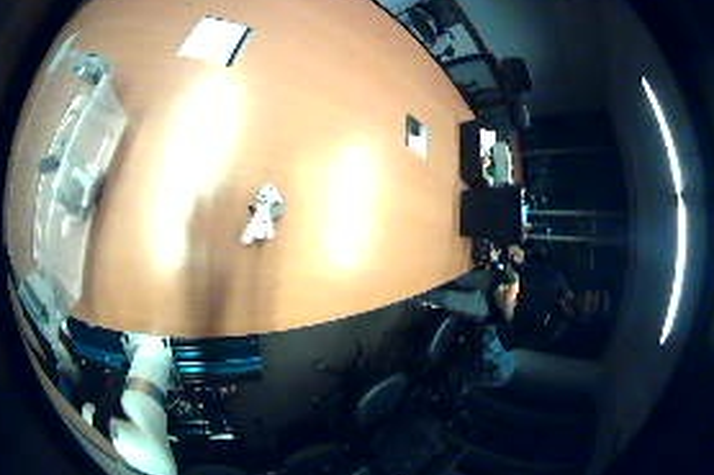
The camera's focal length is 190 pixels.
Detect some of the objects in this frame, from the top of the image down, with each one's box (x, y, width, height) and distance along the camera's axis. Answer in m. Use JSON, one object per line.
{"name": "small white card", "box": [406, 116, 23, 43], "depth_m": 0.767}
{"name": "white plush toy", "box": [241, 185, 44, 61], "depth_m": 0.370}

